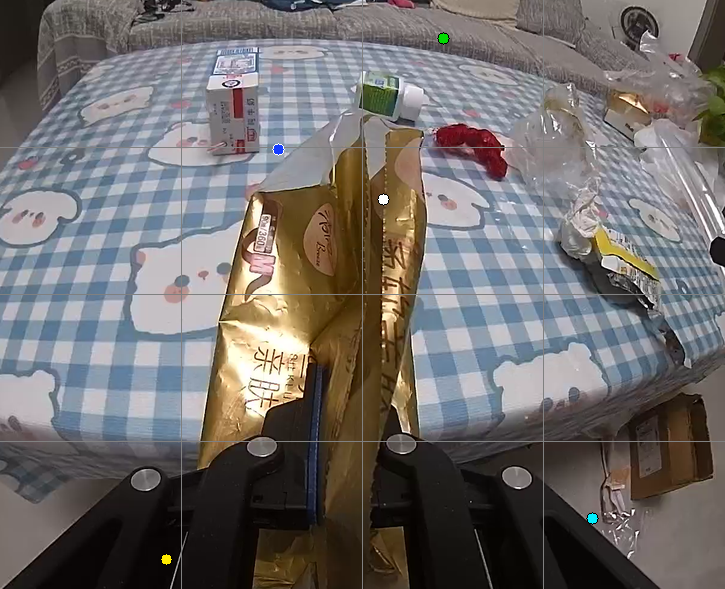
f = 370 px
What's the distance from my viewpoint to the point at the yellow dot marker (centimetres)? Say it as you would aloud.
Five centimetres.
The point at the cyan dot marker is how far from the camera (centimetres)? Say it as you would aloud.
Fifty-seven centimetres.
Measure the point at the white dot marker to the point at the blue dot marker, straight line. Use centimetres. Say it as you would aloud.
Twenty-five centimetres.
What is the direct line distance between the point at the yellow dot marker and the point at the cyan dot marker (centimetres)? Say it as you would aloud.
Eighty-five centimetres.
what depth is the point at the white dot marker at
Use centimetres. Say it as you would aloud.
Nine centimetres.
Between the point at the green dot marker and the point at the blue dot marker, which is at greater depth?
The point at the green dot marker.
